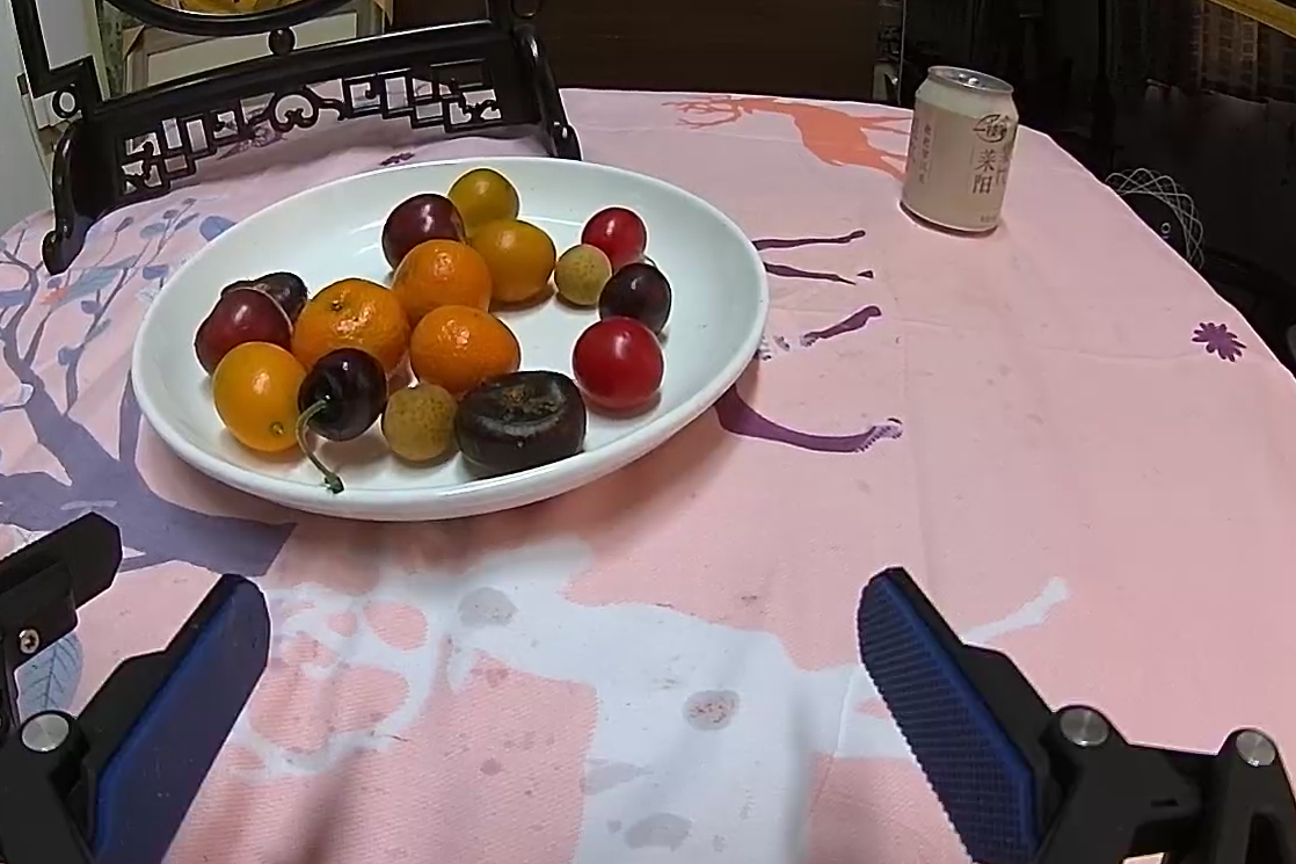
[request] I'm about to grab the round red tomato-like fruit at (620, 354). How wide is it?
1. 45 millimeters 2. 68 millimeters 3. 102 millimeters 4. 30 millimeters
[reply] 4
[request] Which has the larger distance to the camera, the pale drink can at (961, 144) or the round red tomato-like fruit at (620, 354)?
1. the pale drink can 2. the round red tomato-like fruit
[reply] 1
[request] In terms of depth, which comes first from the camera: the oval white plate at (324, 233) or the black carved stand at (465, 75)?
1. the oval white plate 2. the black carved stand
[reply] 1
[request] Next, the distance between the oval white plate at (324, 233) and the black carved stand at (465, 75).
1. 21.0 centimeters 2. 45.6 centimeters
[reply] 1
